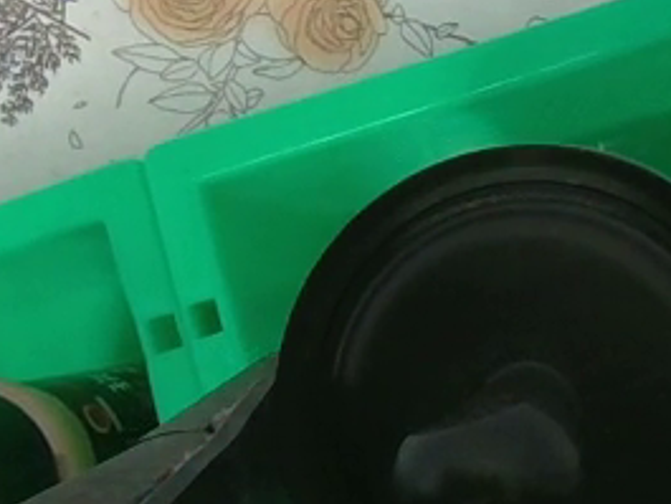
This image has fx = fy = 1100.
Seen from the camera, the surface at [269, 244] lies at a depth of 22.9 cm.
The range from the camera to the surface at [538, 117] is 20.6 cm.
In the comparison between the surface at [624, 181] and the surface at [41, 424], the closer to the camera is the surface at [624, 181].
In this image, the depth of the surface at [383, 312] is roughly 12.5 cm.
Out of the surface at [657, 262] and the surface at [591, 1], the one further from the camera is the surface at [591, 1].
